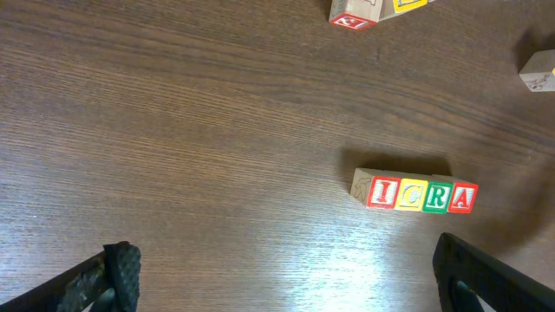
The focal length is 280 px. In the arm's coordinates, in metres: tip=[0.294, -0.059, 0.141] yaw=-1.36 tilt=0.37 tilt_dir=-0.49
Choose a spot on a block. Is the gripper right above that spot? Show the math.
Block: at (536, 74)
Spot straight below the gripper: (233, 164)
Gap right in the image ≈ 0.306 m
Gap up in the image ≈ 0.084 m
Image right, in the arm's axes = (cos(yaw), sin(yaw)) = (cos(-1.36), sin(-1.36)) = (0.209, -0.978)
Image up, in the arm's axes = (-sin(yaw), cos(yaw)) = (0.978, 0.209)
Move = gap right × image right + gap up × image up = 0.306 × (0.209, -0.978) + 0.084 × (0.978, 0.209) = (0.146, -0.282) m
New position = tip + move = (0.294, -0.059) + (0.146, -0.282) = (0.440, -0.341) m
Distance to move = √(0.146² + (-0.282)²) = 0.318 m
Lined up (within 0.02 m)? 0.318 ≥ 0.02, so no
